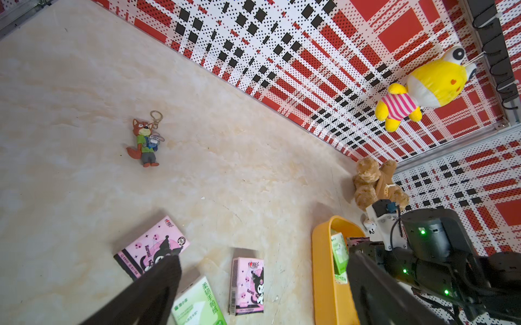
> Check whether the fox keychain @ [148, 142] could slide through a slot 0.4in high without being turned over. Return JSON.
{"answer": false}
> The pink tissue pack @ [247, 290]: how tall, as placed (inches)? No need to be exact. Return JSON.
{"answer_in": 1}
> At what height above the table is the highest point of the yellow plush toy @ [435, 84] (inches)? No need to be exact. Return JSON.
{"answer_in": 15}
